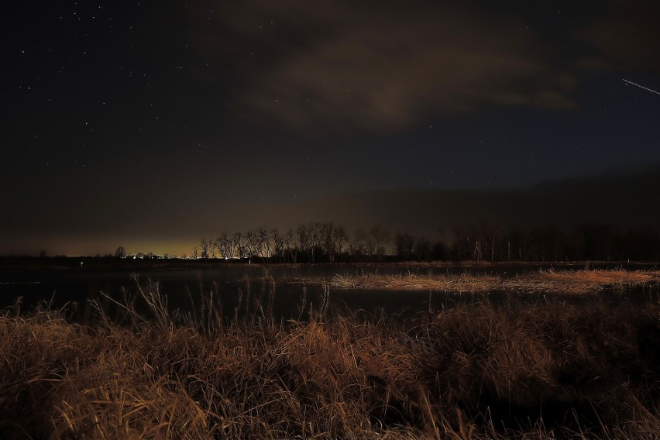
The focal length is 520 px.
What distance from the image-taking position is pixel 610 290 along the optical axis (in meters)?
27.5

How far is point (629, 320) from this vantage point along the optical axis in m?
10.0

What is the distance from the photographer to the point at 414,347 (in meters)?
8.47

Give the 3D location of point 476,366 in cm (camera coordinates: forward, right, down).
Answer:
(762, 214, 213)

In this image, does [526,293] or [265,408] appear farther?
[526,293]

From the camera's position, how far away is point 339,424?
547 cm

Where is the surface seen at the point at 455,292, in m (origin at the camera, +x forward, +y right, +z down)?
(26.94, 6.44, 3.73)

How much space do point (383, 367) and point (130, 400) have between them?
366 cm

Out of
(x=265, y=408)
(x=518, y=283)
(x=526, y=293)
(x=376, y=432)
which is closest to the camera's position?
(x=376, y=432)

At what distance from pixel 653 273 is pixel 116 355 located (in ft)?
153

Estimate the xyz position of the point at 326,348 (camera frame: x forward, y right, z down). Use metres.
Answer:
(7.36, -0.05, 1.82)

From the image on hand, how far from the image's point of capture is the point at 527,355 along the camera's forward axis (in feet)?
25.6

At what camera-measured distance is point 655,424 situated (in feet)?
15.7

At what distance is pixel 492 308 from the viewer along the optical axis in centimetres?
1052

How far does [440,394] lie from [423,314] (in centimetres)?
543

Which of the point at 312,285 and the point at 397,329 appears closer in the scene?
the point at 397,329

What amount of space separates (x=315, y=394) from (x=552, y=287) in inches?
1021

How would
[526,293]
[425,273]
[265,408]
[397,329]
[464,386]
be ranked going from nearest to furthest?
[265,408] → [464,386] → [397,329] → [526,293] → [425,273]

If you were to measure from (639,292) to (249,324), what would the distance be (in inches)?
948

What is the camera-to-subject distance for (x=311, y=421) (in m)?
5.34

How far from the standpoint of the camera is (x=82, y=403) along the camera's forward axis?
175 inches

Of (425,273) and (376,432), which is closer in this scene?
(376,432)

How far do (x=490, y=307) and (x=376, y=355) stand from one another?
14.6ft
